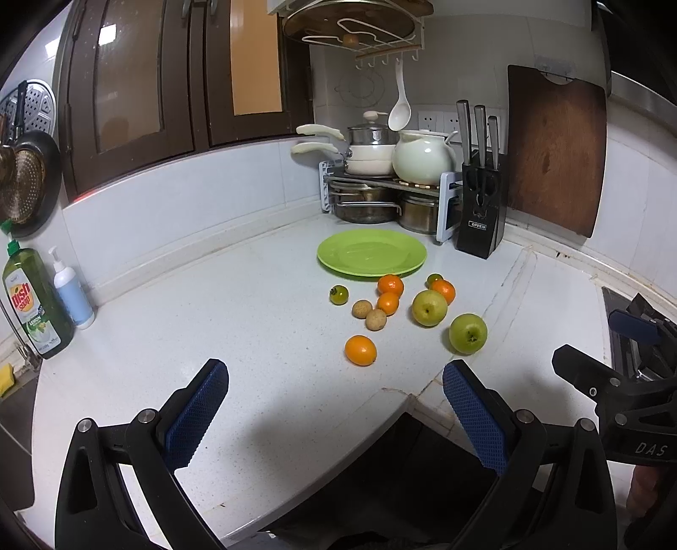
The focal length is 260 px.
Question: Please identify which of the orange at pixel x=360, y=350 and the green plate is nearest the camera.
Answer: Comparing how far the orange at pixel x=360, y=350 and the green plate are from the camera, the nearer is the orange.

Question: Check whether the width of the orange at pixel x=360, y=350 is under 3.4 inches. (yes/no)
Answer: yes

Question: Quick one: depth of the green apple at pixel x=428, y=308 in inches? No need to be exact.
Answer: The photo places the green apple at pixel x=428, y=308 at a depth of 13 inches.

Question: Camera distance of the black knife block in inches? No need to be exact.
Answer: Along the camera's viewing axis, the black knife block is 17 inches out.

